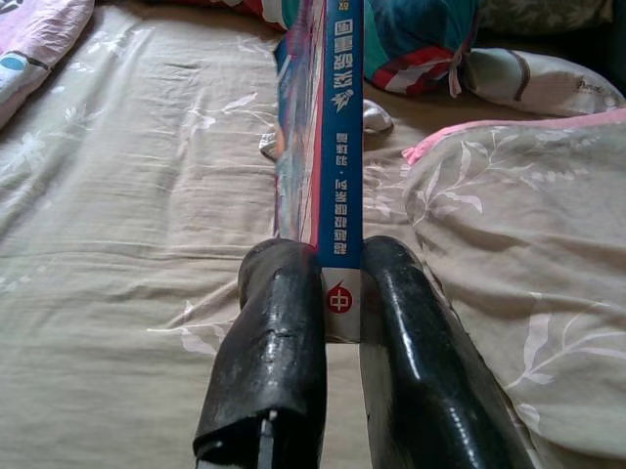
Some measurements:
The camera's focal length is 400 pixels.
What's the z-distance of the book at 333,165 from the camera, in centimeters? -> 9.5 cm
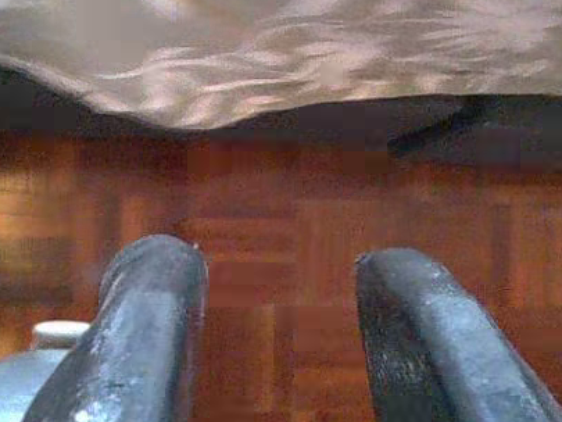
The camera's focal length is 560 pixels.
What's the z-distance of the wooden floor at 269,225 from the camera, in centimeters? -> 71.6 cm
